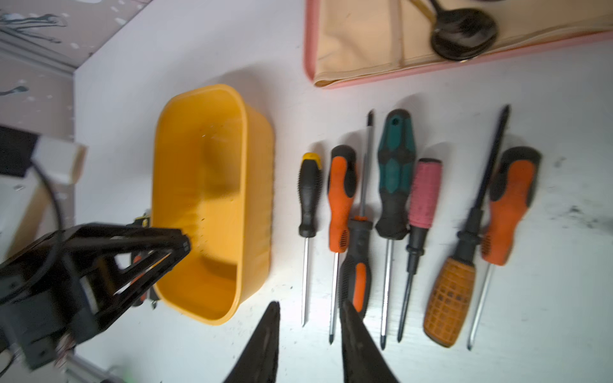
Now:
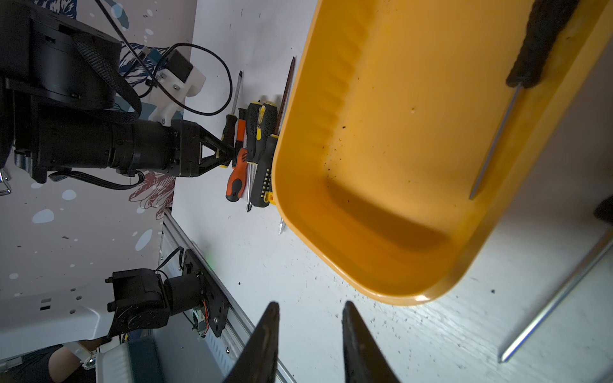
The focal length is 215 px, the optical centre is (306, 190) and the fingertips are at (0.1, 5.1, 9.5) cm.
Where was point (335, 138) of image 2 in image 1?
[199, 228]
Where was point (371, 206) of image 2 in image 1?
[230, 265]
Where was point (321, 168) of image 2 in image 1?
[195, 251]
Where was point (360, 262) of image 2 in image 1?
[217, 306]
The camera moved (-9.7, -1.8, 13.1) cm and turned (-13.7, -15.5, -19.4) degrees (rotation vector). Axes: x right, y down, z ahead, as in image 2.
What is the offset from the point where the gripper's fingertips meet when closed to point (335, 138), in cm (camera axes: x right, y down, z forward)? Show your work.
In image 1: (199, 228)
Lens distortion: small
Without the rotation = (199, 228) rotated by (13.7, 15.5, 19.4) degrees = (266, 151)
Parallax in x = 266 - 335 = -69 px
Pixels from centre = 266 - 306 = -40 px
Depth = (focal length * move right - pixels from centre * move ahead) / parallax = (215 * (-9.7) - (-40) * 13.1) / (-69) = (-2085.5 - (-524)) / (-69) = -1561.5 / (-69) = 22.6 cm
Right of the camera: about 3.1 cm
Down from the camera: about -5.1 cm
From the fingertips = (right, down, depth) - fingertips = (3.1, -5.1, 22.6) - (0.1, 5.1, 9.5) = (3.0, -10.2, 13.1) cm
Would closing now pinch that exact spot? no
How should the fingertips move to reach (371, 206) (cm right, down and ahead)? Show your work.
In image 1: (230, 265)
Lens distortion: small
Without the rotation = (230, 265) rotated by (13.7, 15.5, 19.4) degrees = (282, 192)
Parallax in x = 282 - 371 = -89 px
Pixels from centre = 282 - 306 = -24 px
Depth = (focal length * move right - pixels from centre * move ahead) / parallax = (215 * (-9.7) - (-24) * 13.1) / (-89) = (-2085.5 - (-314.4)) / (-89) = -1771.1 / (-89) = 19.9 cm
Right of the camera = (x - centre x) * depth / focal length = (371 - 306) * 19.9 / 215 = 6.0 cm
Down from the camera = (y - centre y) * depth / focal length = (206 - 190) * 19.9 / 215 = 1.5 cm
From the fingertips = (right, down, depth) - fingertips = (6.0, 1.5, 19.9) - (0.1, 5.1, 9.5) = (5.9, -3.6, 10.4) cm
Would closing now pinch that exact spot? no
